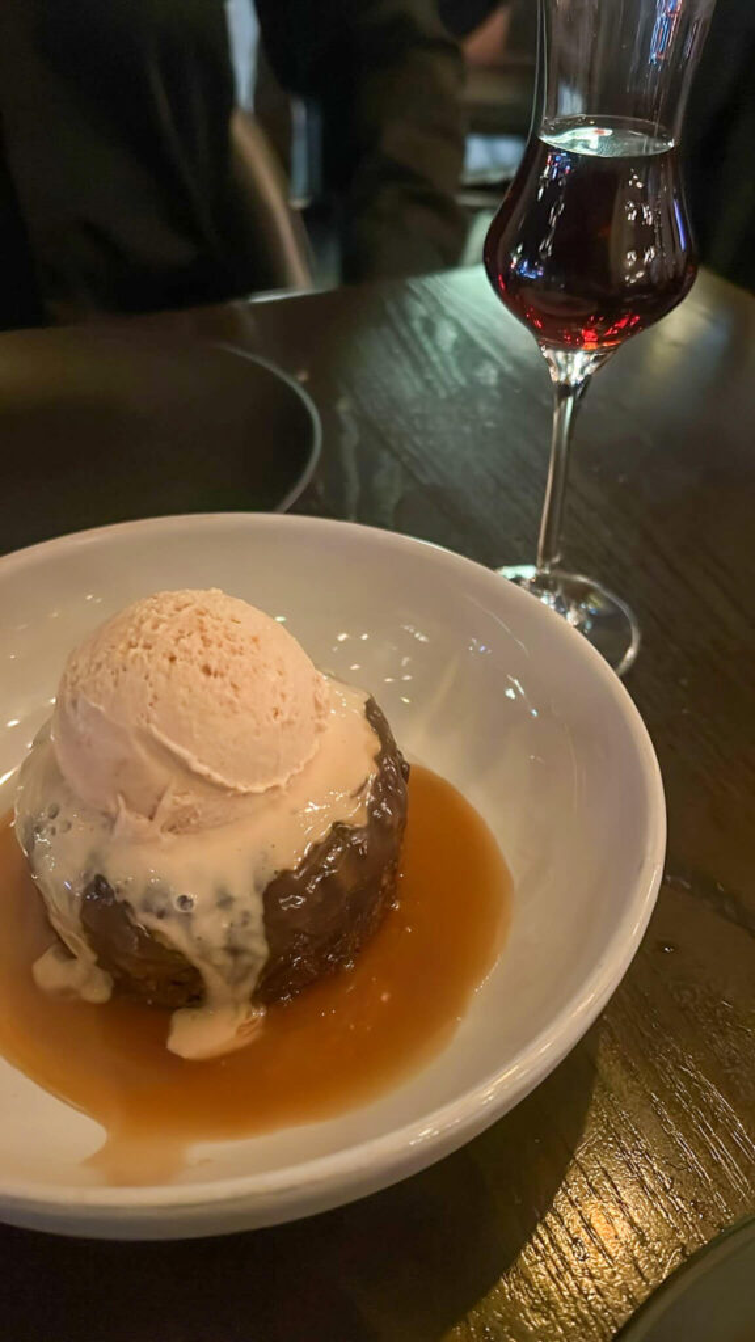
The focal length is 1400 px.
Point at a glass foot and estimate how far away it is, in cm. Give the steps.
Pixel: (585, 611)
Edge pixels: (518, 564), (638, 649)
Size in the image = sqrt((638 - 518)**2 + (649 - 564)**2) = 147 px
True size ~ 4.3 cm
Distance from the camera = focal length * true size / size in the image = 1400 * 4.3 / 147 = 41.0 cm
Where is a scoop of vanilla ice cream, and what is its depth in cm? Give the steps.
Pixel: (186, 710)
Edge pixels: (55, 750), (319, 672)
Size in the image = sqrt((319 - 55)**2 + (750 - 672)**2) = 275 px
True size ~ 6.0 cm
Distance from the camera = focal length * true size / size in the image = 1400 * 6.0 / 275 = 30.5 cm
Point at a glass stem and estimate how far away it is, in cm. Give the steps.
Pixel: (564, 416)
Edge pixels: (543, 572), (576, 349)
Size in the image = sqrt((576 - 543)**2 + (572 - 349)**2) = 225 px
True size ~ 6.3 cm
Distance from the camera = focal length * true size / size in the image = 1400 * 6.3 / 225 = 39.2 cm
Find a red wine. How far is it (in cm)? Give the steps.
Pixel: (593, 236)
Edge pixels: (566, 344), (619, 123)
Size in the image = sqrt((619 - 566)**2 + (344 - 123)**2) = 227 px
True size ~ 5.7 cm
Distance from the camera = focal length * true size / size in the image = 1400 * 5.7 / 227 = 35.2 cm
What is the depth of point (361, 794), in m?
0.320
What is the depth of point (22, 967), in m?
0.324
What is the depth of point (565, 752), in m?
0.337
